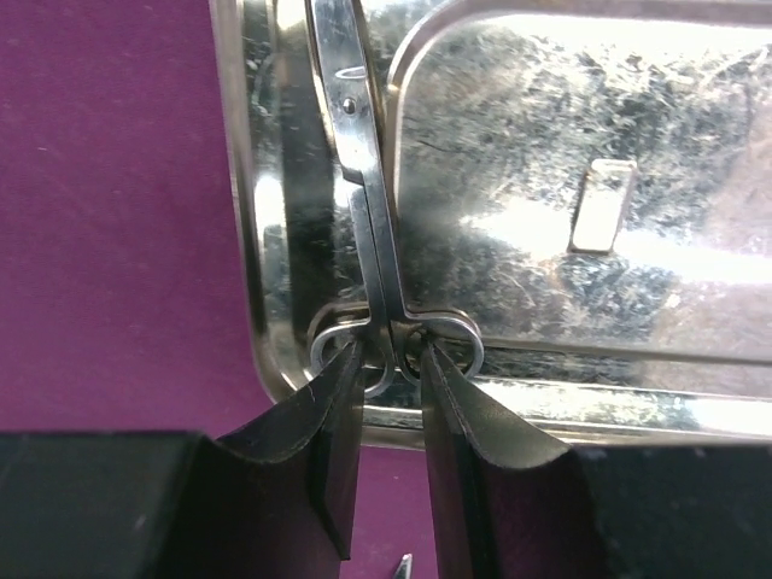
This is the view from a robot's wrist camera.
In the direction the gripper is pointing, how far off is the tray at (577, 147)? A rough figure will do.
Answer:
Something like 2 centimetres.
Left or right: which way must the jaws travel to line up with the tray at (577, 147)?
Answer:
Right!
